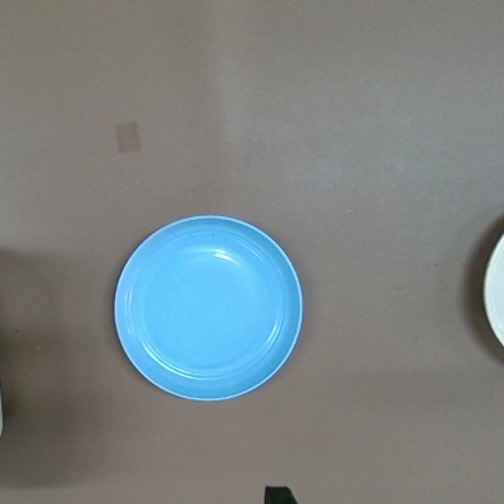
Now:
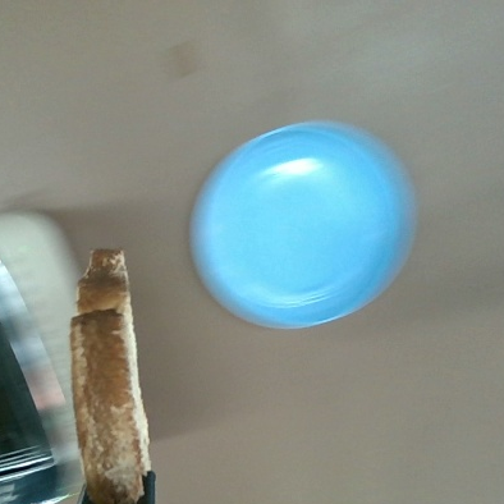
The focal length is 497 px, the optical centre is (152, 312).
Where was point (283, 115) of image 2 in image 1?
[209, 205]
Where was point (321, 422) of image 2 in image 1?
[201, 497]
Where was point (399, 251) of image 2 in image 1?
[293, 347]
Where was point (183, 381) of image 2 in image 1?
[75, 434]
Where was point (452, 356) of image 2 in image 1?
[329, 454]
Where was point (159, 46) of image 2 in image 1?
[108, 120]
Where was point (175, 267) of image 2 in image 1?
[87, 323]
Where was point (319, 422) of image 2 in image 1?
[198, 497]
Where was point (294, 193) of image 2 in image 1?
[208, 276]
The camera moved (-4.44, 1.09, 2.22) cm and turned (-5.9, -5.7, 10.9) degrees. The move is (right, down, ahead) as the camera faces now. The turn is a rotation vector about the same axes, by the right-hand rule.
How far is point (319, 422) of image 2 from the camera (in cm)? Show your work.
Match in image 1: (198, 497)
Lens distortion: small
With the camera's turn undone = (198, 497) rotated by (5.9, 5.7, -10.9) degrees = (275, 427)
Parallax in x = 275 - 319 = -44 px
Pixels from centre = 275 - 152 = 123 px
Depth = (focal length * move right - pixels from centre * move ahead) / parallax = (497 * (-4.44) - 123 * 2.22) / (-44) = (-2206.68 - 273.06) / (-44) = -2479.74 / (-44) = 56.4 cm
